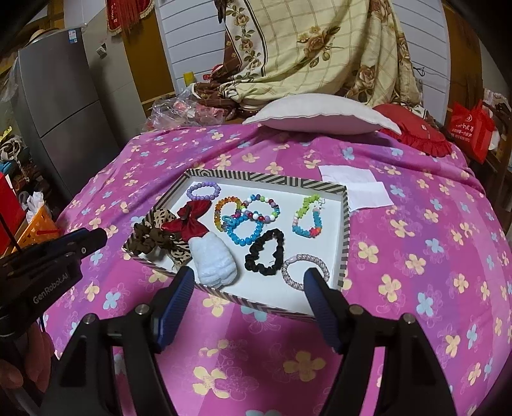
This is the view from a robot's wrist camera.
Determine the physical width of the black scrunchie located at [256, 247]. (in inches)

The black scrunchie located at [256, 247]: about 1.9 in.

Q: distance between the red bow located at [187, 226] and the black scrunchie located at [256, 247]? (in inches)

Somewhere around 4.6 in.

